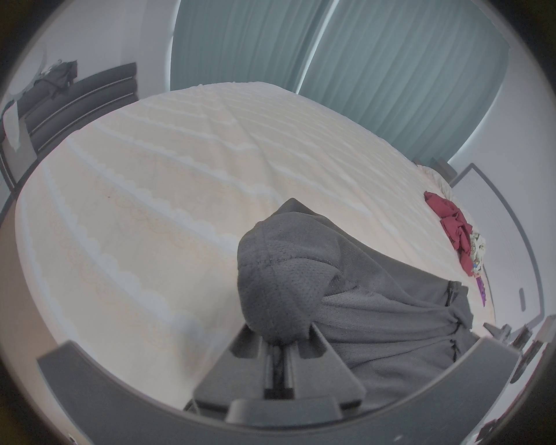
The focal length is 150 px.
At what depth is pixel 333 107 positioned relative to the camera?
44.86 inches

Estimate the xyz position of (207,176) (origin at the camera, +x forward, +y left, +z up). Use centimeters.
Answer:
(17.7, 8.9, 5.9)

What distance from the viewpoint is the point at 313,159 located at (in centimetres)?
28.9

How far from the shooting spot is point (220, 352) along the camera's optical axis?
8.5 centimetres

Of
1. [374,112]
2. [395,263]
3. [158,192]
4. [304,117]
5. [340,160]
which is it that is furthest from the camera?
[374,112]

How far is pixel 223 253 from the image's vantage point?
0.13m

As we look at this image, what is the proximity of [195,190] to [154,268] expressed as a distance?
9.5 cm

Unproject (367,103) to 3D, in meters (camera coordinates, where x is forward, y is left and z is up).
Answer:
(1.016, -0.825, 1.087)

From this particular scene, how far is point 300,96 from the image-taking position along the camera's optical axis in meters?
0.86

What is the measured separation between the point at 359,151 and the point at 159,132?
559 millimetres

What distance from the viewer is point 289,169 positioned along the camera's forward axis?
240 millimetres

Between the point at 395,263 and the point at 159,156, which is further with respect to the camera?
the point at 395,263

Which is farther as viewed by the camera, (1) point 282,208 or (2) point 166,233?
(1) point 282,208

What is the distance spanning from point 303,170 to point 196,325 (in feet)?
0.84

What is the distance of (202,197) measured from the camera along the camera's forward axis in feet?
0.52

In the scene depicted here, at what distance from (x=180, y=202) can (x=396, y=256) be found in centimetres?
31.9

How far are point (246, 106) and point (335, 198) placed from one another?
404 mm

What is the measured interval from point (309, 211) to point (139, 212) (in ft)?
0.65

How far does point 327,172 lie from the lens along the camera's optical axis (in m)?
0.28

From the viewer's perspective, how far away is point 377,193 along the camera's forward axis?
30.5cm

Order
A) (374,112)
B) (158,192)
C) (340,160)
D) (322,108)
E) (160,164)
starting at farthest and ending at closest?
(374,112)
(322,108)
(340,160)
(160,164)
(158,192)

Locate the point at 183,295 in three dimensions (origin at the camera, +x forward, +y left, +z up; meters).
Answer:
(0.099, 0.073, -0.057)
